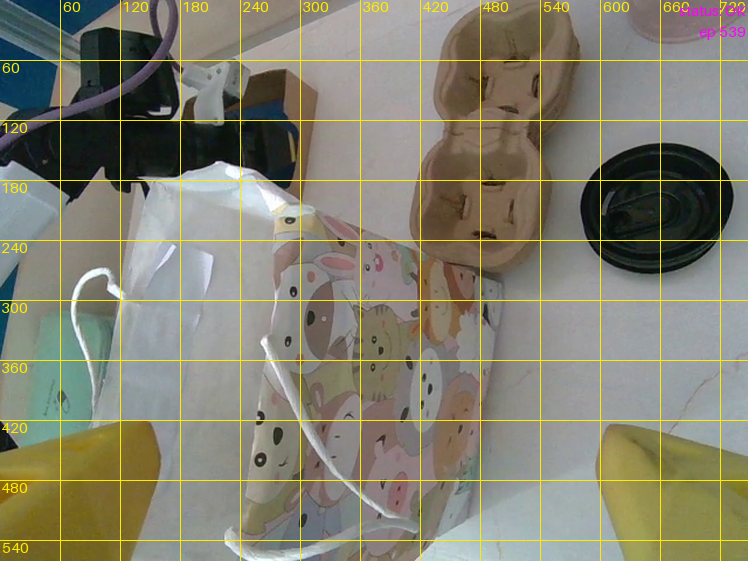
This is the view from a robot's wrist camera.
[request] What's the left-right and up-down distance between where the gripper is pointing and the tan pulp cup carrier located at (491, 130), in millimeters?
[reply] 89 mm to the right, then 16 mm up.
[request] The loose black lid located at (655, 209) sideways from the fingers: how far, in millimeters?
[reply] 200 mm to the right.
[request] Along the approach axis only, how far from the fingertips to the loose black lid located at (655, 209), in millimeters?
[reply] Roughly 249 mm.
